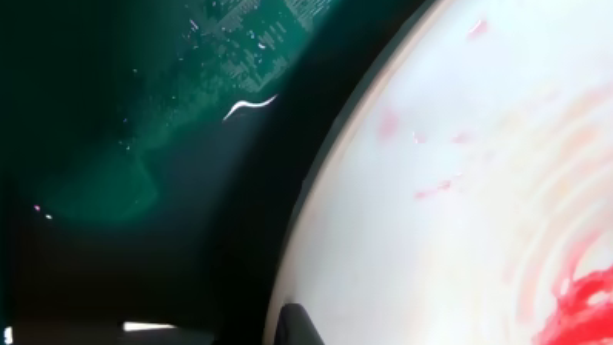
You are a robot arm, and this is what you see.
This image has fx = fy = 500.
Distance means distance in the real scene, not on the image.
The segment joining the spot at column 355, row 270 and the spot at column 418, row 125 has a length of 3.0 centimetres.
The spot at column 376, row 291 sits 10.3 centimetres from the camera.
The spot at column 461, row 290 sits 11.0 centimetres from the camera.
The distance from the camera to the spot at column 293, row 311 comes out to 8.7 centimetres.
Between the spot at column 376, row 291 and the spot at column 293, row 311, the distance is 2.2 centimetres.
